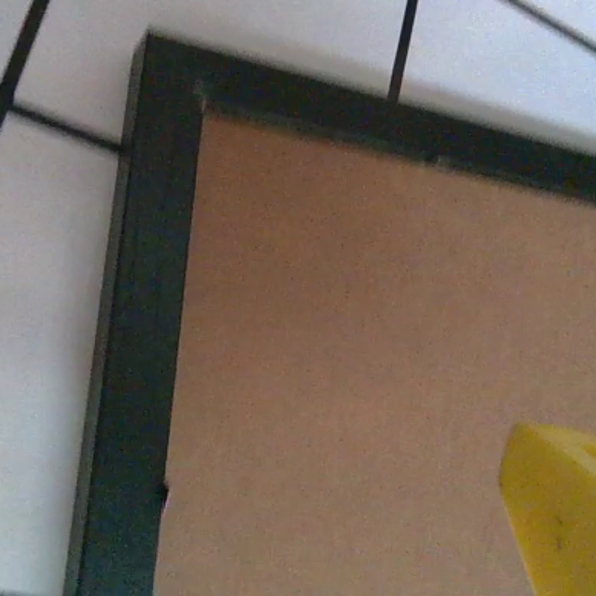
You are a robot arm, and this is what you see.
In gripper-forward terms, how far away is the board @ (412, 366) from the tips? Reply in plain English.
The forward distance from the fingertips along the gripper's axis to the board @ (412, 366) is 6.4 cm.

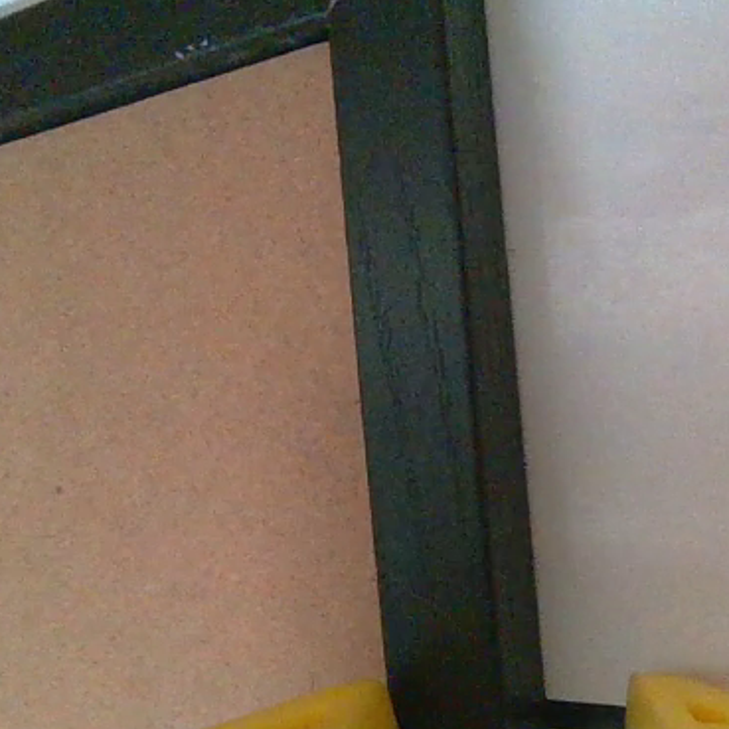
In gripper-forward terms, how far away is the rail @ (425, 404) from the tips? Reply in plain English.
The forward distance from the fingertips along the gripper's axis to the rail @ (425, 404) is 1.8 cm.

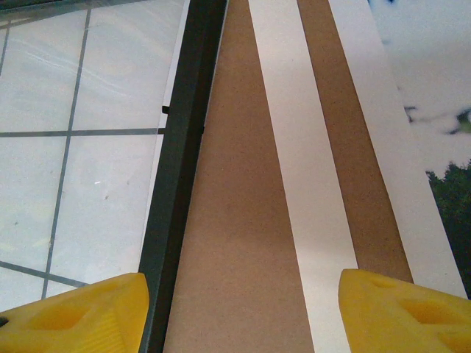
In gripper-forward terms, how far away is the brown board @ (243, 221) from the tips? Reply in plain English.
The forward distance from the fingertips along the gripper's axis to the brown board @ (243, 221) is 5.4 cm.

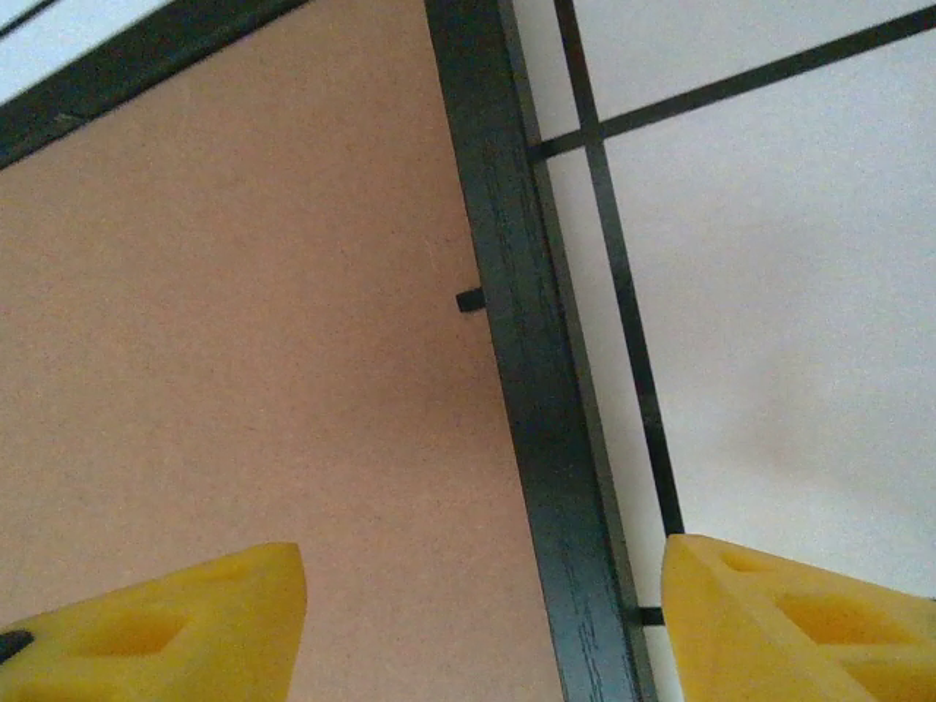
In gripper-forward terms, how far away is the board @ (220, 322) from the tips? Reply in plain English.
The forward distance from the fingertips along the gripper's axis to the board @ (220, 322) is 7.6 cm.

